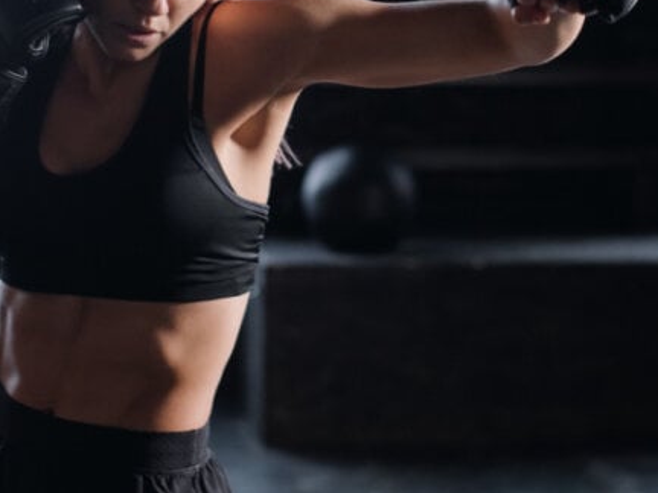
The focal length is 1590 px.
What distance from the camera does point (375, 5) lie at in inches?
67.9

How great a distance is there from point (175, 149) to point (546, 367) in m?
3.32

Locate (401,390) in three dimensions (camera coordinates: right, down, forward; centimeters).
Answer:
(22, 44, 481)

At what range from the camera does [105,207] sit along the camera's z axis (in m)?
1.65

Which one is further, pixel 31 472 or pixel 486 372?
pixel 486 372

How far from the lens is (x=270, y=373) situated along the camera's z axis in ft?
15.7

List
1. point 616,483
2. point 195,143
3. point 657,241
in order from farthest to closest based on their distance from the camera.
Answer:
point 657,241, point 616,483, point 195,143

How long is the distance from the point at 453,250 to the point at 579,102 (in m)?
1.07

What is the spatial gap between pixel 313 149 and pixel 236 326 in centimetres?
375

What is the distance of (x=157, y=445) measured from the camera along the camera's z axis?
67.9 inches

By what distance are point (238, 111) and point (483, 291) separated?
123 inches

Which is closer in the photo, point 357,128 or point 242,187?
point 242,187

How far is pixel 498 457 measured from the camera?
4763mm

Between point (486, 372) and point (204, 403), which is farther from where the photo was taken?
point (486, 372)

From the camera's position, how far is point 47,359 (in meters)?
1.72

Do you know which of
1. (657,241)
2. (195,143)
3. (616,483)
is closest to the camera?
(195,143)

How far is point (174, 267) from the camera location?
167cm

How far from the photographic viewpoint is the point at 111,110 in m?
1.71

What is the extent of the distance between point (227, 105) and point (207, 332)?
0.82 ft

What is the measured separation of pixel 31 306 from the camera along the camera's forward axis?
5.69 feet

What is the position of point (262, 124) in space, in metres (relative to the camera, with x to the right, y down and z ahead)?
(-0.07, -0.14, 1.75)

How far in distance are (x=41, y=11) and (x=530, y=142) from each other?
168 inches

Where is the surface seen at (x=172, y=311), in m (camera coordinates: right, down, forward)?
(-0.17, 0.07, 1.70)
